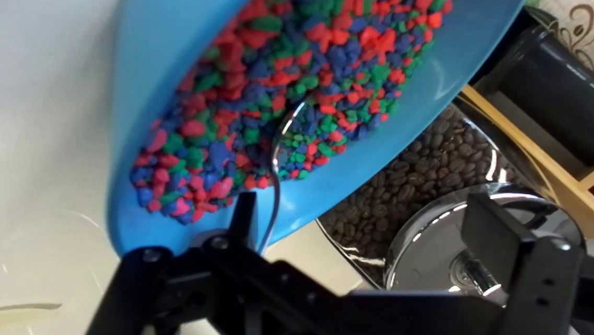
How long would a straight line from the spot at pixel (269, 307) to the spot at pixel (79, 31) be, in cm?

10.4 cm.

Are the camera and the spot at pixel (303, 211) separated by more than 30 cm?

No.

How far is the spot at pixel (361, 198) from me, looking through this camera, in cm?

26.8 cm.

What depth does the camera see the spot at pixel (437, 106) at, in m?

0.213 m.

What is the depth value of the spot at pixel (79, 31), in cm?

12.1 cm.

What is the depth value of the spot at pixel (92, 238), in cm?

22.3 cm.

